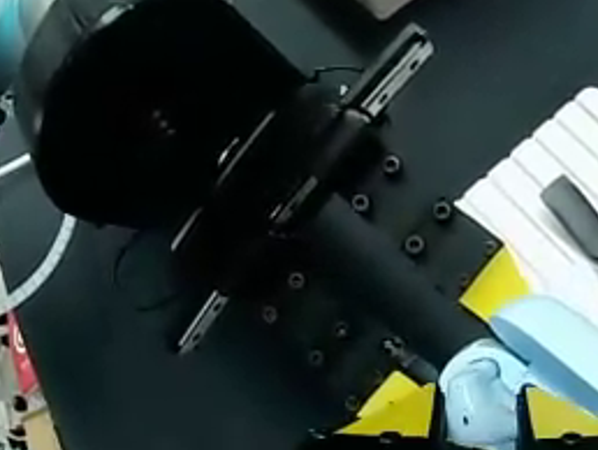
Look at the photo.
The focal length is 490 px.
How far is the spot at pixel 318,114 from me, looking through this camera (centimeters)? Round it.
The spot at pixel 318,114 sits about 14 centimeters away.
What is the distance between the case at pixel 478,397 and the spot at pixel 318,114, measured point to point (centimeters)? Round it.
That's roughly 9 centimeters.
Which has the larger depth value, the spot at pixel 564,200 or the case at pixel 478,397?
I'd go with the spot at pixel 564,200.
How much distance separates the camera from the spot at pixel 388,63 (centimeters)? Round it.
That's 14 centimeters.
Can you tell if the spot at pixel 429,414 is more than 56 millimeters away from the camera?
yes
